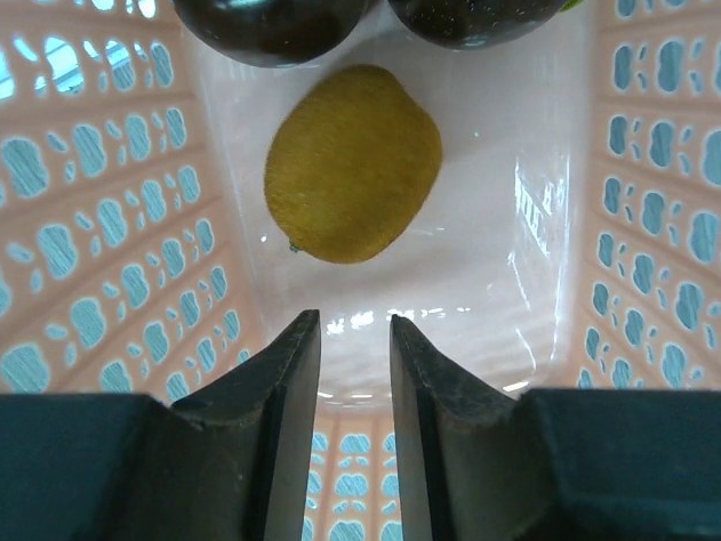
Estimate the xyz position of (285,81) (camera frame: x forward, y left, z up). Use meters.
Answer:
(0.182, 0.031, 0.077)

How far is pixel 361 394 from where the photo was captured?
247 millimetres

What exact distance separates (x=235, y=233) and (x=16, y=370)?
0.11 m

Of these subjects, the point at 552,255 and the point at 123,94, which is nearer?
the point at 123,94

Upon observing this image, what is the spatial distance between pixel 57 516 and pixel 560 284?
213mm

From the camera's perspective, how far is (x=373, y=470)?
219 mm

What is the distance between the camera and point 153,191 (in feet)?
0.52

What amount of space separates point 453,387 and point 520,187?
131 mm

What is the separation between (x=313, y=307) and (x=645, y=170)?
151 millimetres

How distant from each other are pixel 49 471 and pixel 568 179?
0.20 metres

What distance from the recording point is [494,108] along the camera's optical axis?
18.0cm

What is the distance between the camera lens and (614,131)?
0.16 metres

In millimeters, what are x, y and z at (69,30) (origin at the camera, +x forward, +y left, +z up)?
(122, 80, 66)

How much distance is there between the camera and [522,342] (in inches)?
8.84

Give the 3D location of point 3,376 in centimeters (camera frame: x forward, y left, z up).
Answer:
(10.3, 8.3, -2.5)

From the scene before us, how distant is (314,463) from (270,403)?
6.55 inches

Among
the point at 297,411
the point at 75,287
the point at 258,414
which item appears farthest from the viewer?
the point at 75,287

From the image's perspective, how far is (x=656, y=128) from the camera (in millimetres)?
139

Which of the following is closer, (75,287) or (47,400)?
(47,400)

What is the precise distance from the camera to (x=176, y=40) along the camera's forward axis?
0.552ft

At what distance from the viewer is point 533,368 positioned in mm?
230

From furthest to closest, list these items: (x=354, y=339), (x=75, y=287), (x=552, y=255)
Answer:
(x=354, y=339) → (x=552, y=255) → (x=75, y=287)

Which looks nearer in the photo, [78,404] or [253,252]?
[78,404]
